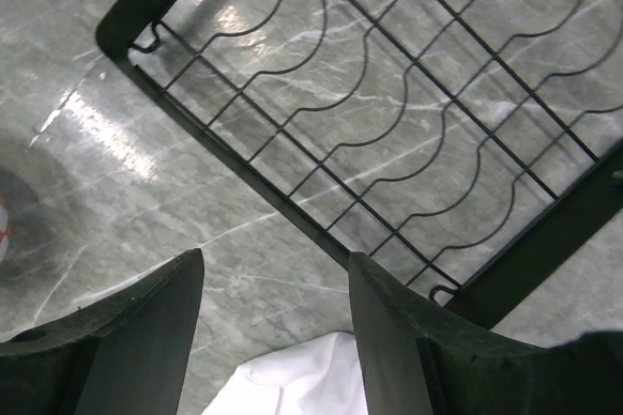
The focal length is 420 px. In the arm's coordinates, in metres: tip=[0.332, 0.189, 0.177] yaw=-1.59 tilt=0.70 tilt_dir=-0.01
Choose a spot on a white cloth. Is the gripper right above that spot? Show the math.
White cloth: at (288, 409)
Going straight down, the gripper lands at: (285, 194)
Offset right in the picture ≈ 0.000 m
Offset up in the picture ≈ -0.174 m
Picture right, in the arm's axes = (cos(yaw), sin(yaw)) = (cos(-1.59), sin(-1.59)) = (-0.019, -1.000)
Picture up, in the arm's axes = (-sin(yaw), cos(yaw)) = (1.000, -0.019)
Move = offset right × picture right + offset up × picture up = 0.000 × (-0.019, -1.000) + (-0.174) × (1.000, -0.019) = (-0.174, 0.003) m
New position = tip + move = (0.332, 0.189) + (-0.174, 0.003) = (0.158, 0.192) m
Length of the move = √((-0.174)² + 0.003²) = 0.174 m
Lined up (within 0.02 m)? 0.174 ≥ 0.02, so no
